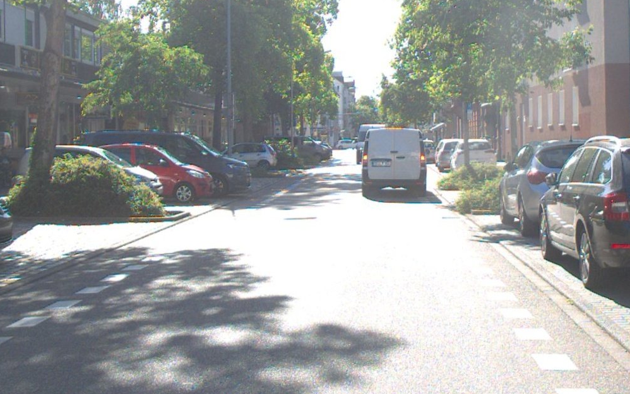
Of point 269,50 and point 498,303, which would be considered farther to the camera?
point 269,50

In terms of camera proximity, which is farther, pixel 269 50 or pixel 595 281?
pixel 269 50

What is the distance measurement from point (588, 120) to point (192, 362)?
1210 inches

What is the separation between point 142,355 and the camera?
7.67m

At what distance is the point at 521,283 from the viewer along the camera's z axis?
36.0ft

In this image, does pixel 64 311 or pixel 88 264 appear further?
pixel 88 264

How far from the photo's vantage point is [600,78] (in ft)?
111

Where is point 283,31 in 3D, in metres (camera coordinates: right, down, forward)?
(-1.69, -8.34, 53.87)

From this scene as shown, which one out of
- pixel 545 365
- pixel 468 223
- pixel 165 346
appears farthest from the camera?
pixel 468 223

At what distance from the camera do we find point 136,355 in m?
7.70

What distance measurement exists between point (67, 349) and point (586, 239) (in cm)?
535

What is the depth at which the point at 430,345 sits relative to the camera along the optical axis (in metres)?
7.63

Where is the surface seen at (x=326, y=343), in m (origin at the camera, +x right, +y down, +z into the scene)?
(0.08, 1.05, 7.77)

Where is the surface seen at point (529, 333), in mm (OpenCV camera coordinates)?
(1708, 1028, 8098)

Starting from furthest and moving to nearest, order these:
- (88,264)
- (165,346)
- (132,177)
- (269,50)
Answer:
(269,50) > (132,177) > (88,264) > (165,346)

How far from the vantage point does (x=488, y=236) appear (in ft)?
53.9

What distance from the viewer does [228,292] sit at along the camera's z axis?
35.4 ft

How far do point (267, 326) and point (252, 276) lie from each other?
3.29 m

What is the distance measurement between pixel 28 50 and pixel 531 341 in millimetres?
29136

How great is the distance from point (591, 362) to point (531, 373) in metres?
0.57

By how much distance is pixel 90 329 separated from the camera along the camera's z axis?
897 centimetres

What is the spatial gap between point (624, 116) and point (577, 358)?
2737 cm

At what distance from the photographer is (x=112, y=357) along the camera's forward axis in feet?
25.2
